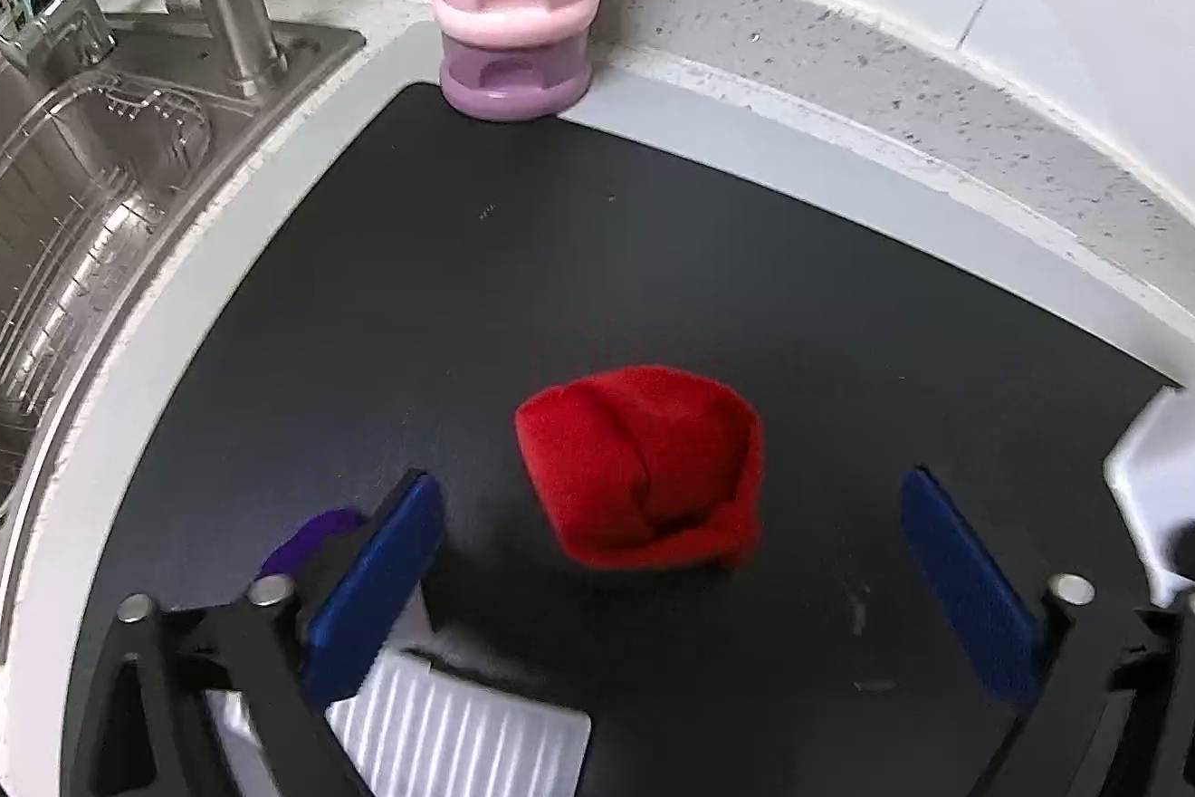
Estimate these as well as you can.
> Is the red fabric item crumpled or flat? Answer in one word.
Crumpled
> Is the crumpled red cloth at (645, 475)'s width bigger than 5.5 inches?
no
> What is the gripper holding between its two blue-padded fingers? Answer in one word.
Nothing
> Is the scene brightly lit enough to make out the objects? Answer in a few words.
Yes, it is adequately lit
